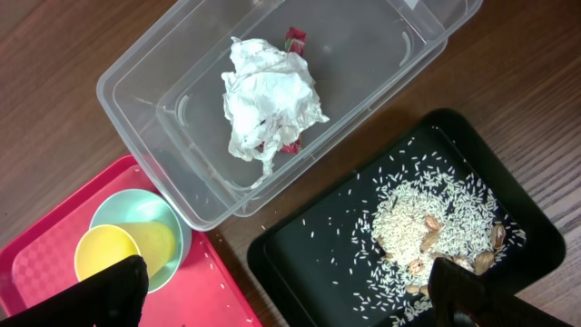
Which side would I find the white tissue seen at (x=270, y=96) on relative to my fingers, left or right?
That's left.
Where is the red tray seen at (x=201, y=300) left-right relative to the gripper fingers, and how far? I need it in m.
Should be 0.109m to the left.
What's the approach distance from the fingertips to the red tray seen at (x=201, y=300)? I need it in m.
About 0.188m along the axis.
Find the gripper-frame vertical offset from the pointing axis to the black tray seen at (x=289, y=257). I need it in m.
The gripper should go 0.177m down.
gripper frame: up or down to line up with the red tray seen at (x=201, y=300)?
Move the gripper down.
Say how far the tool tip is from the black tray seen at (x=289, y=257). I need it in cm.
26.8cm.
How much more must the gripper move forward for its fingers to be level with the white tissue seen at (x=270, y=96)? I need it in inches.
Roughly 9.5in ahead of the tips.
